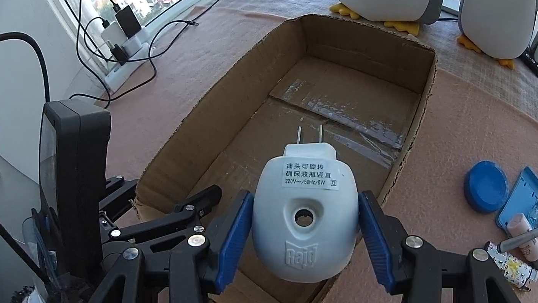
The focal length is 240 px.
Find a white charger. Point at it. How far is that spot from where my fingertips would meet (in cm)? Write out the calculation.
Where the fingertips would meet: at (306, 199), depth ≈ 12.9 cm
White charger: at (306, 195), depth ≈ 9.8 cm
Ahead = object depth − fingertip depth = 9.8 − 12.9 = -3.1 cm
Right of the fingertips ≈ 0.0 cm
Down from the fingertips ≈ -1.0 cm
Straight-line distance = √(ahead² + right² + down²) = √((-3.1)² + 0.0² + (-1.0)²) = 3.3 cm
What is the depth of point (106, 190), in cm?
14.4
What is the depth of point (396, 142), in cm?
20.9
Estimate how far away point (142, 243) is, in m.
0.106
